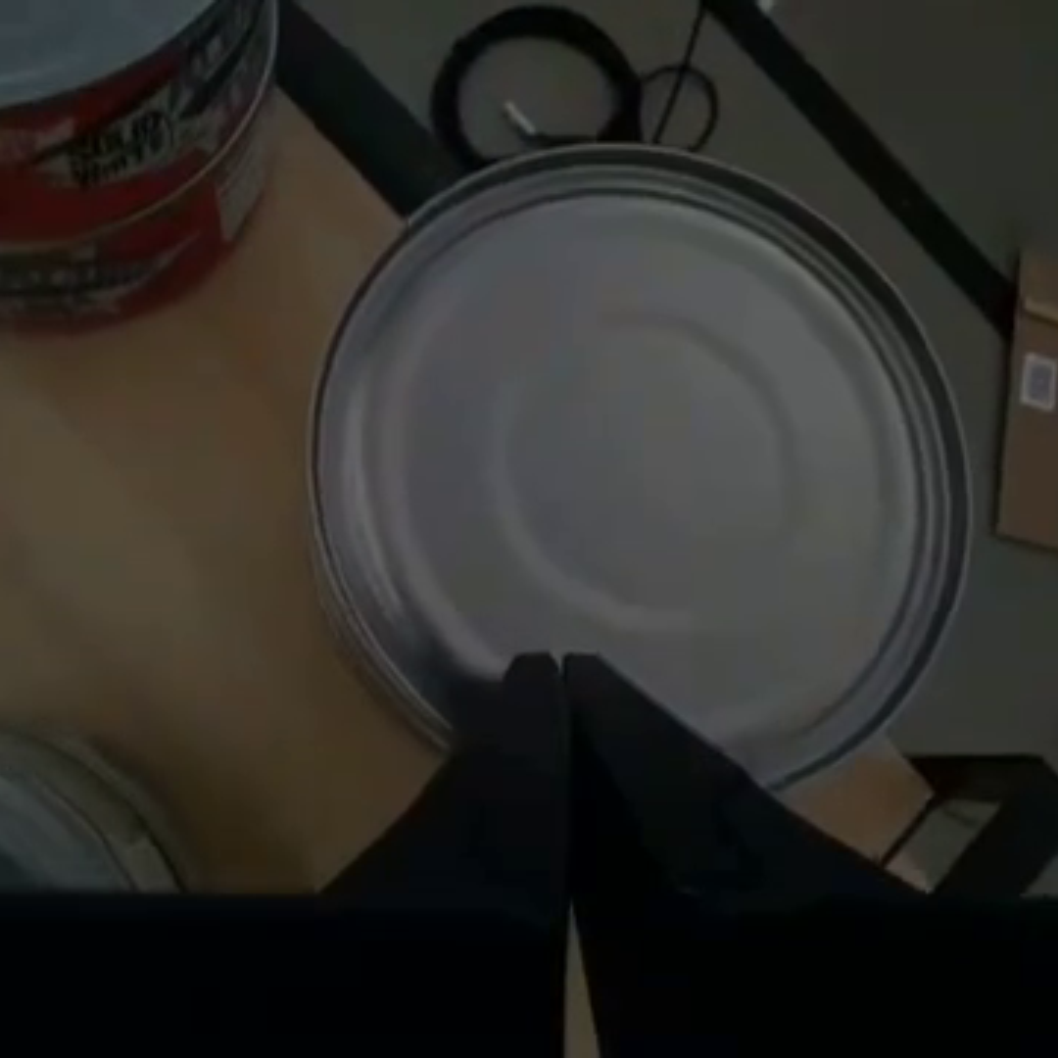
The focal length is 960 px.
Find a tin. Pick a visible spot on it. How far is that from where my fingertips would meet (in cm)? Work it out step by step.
Where the fingertips would meet: pixel (552, 696), depth ≈ 10.9 cm
Tin: pixel (642, 483), depth ≈ 12.8 cm
Forward = object depth − fingertip depth = 12.8 − 10.9 = 1.9 cm
Right of the fingertips ≈ 1.4 cm
Down from the fingertips ≈ -2.5 cm
Total distance = √(forward² + right² + down²) = √(1.9² + 1.4² + (-2.5)²) = 3.4 cm
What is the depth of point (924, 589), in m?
0.129
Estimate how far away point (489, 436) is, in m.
0.126
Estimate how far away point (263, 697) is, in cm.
16.6
